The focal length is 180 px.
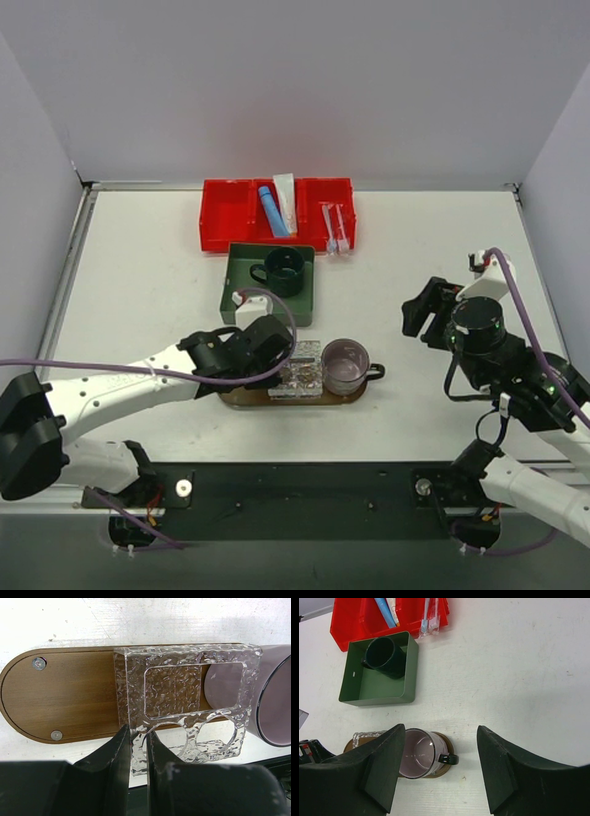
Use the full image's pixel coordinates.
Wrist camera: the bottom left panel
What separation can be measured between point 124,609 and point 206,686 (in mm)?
126

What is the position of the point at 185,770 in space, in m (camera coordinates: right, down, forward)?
(0.008, 0.011, 0.032)

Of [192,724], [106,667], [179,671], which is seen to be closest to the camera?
[192,724]

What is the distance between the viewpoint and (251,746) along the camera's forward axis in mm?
312

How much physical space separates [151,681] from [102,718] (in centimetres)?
7.9

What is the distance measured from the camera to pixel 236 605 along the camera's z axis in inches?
8.87

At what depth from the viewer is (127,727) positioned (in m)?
0.135

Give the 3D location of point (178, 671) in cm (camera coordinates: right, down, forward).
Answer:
(3.0, -3.3, 15.6)

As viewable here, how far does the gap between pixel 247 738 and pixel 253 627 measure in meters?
0.177

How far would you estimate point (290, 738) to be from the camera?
166 mm

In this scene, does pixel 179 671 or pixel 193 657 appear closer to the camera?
pixel 193 657

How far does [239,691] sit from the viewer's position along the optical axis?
13.4 cm

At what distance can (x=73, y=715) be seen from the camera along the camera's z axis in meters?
0.190

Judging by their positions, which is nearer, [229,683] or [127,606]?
[229,683]

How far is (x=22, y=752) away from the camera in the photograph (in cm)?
21.5

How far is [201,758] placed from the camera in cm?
14.9
